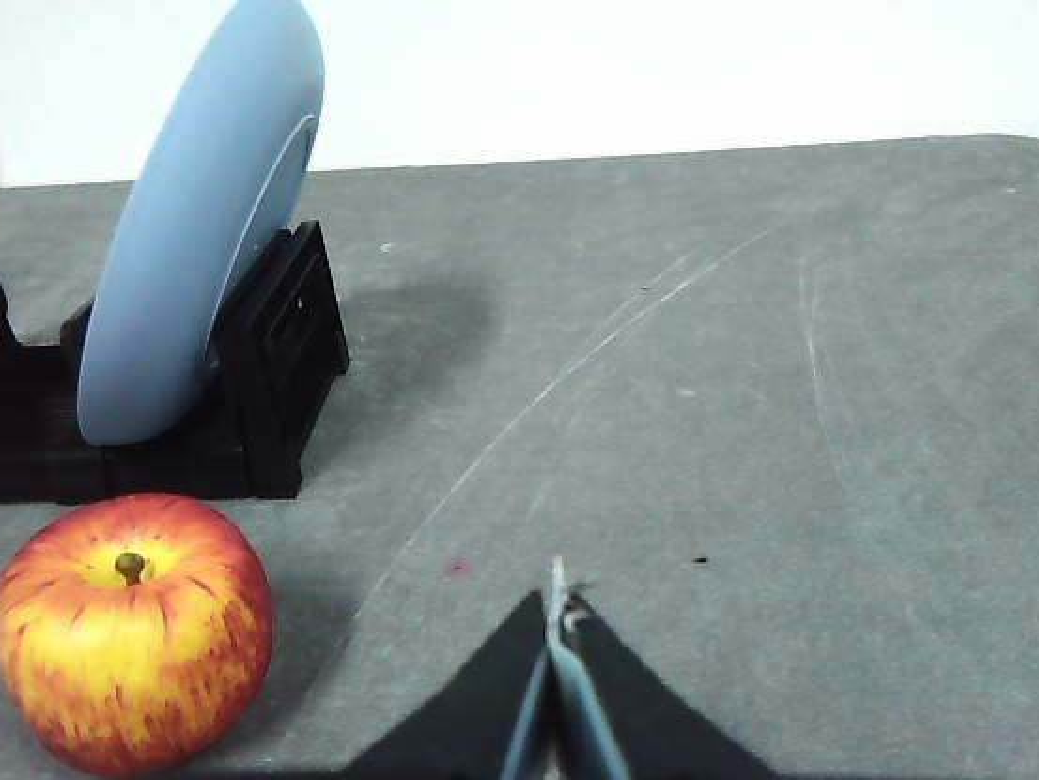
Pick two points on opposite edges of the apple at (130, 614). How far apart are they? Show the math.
Real span ≈ 7.5 cm
Endpoints: (105, 502), (165, 764)
Span in the image = √((165 - 105)² + (764 - 502)²) = 269 px
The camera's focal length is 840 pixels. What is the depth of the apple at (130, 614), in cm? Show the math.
Distance = focal length · real span / span in the image = 840 · 7.5 / 269 = 23.4 cm
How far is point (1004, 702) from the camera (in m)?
0.255
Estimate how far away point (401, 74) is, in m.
0.693
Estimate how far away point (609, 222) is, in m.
0.613
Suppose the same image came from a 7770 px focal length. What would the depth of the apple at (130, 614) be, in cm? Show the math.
Distance = focal length · real span / span in the image = 7770 · 7.5 / 269 = 216.6 cm
